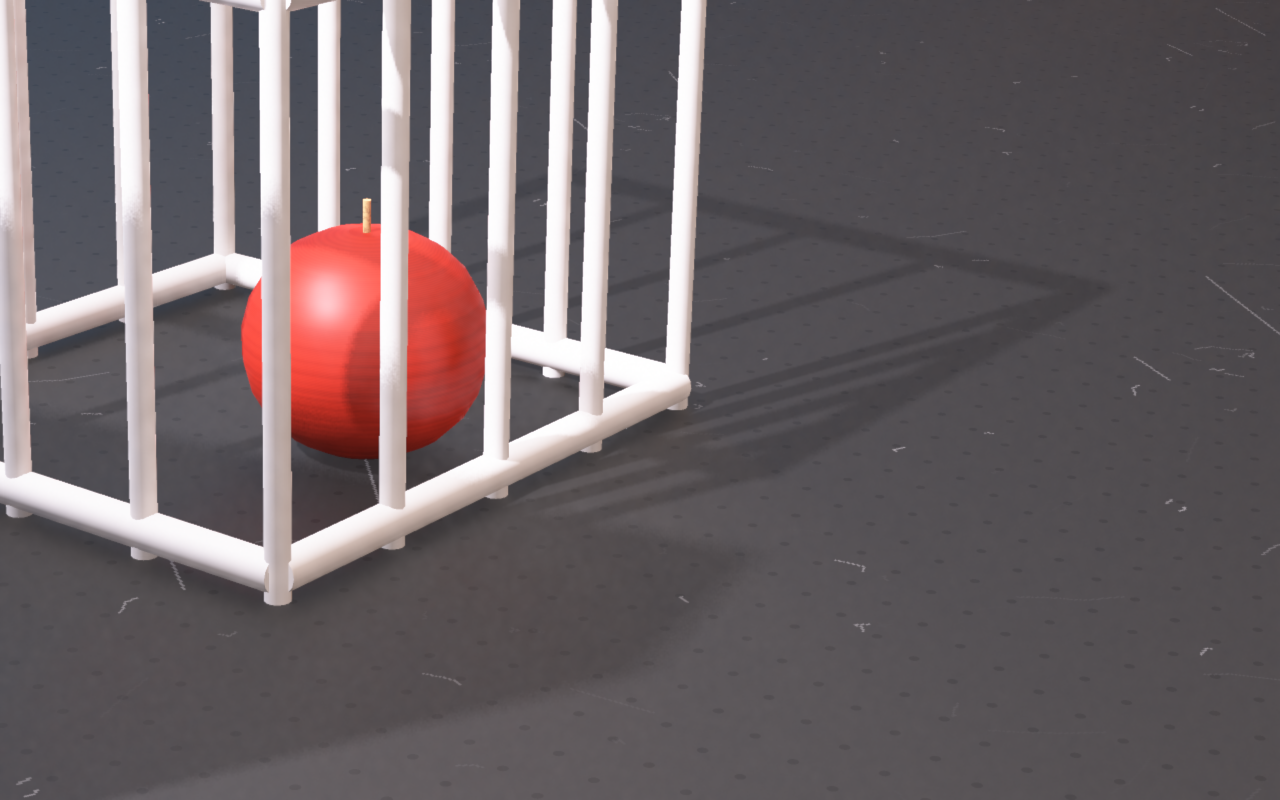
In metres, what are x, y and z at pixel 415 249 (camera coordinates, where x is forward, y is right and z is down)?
(0.851, -0.069, -0.046)

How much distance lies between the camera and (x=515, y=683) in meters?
0.73

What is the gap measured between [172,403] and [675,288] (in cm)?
16.9

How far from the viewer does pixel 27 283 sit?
93.9 centimetres

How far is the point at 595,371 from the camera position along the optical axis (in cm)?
87.6

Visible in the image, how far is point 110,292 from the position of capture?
97.6 cm

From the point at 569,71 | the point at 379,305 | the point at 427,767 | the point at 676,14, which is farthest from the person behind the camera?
the point at 676,14

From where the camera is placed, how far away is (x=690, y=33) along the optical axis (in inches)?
34.69

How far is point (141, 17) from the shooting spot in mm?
740

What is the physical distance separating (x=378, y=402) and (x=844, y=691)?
18.6 cm

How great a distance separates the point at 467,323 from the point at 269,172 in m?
0.14

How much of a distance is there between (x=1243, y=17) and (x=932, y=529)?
31.64 inches

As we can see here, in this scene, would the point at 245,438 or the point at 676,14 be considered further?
the point at 676,14

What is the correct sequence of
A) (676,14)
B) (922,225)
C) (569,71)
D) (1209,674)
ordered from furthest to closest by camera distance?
(676,14) → (922,225) → (569,71) → (1209,674)

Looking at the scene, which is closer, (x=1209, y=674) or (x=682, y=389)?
(x=1209, y=674)

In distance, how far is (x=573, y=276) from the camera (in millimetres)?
1058

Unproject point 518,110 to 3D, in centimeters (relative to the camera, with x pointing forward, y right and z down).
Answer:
(129.5, -5.6, -13.4)

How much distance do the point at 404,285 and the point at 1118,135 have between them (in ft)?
1.96

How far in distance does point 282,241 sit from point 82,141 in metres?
0.51

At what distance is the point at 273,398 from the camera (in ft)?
2.45

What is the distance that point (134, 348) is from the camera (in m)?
0.77

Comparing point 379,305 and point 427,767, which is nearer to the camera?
point 427,767

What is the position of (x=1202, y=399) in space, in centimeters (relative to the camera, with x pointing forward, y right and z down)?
(95.5, 19.3, 0.0)
